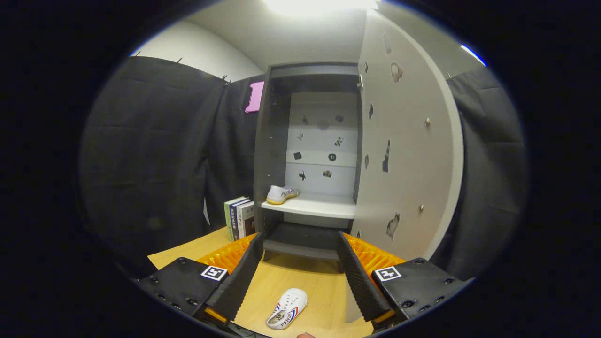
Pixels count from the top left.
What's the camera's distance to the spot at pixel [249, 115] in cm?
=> 84
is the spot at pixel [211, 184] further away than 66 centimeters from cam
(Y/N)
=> Y
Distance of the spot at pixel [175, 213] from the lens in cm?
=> 65
